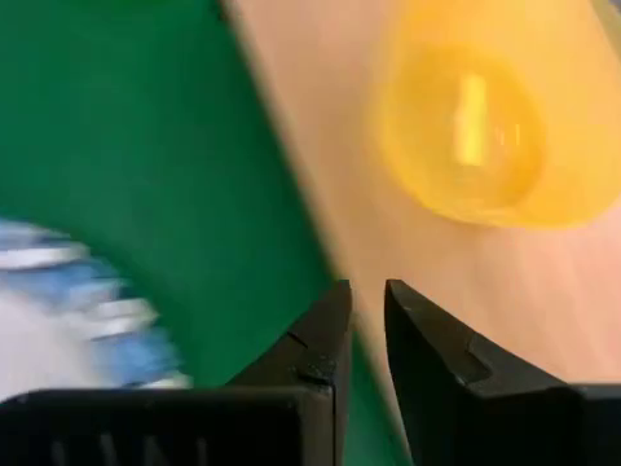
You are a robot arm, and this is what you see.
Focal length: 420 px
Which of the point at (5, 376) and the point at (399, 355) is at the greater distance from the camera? the point at (5, 376)
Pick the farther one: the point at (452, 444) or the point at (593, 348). the point at (593, 348)
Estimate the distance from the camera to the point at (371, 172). roughly 0.180 meters
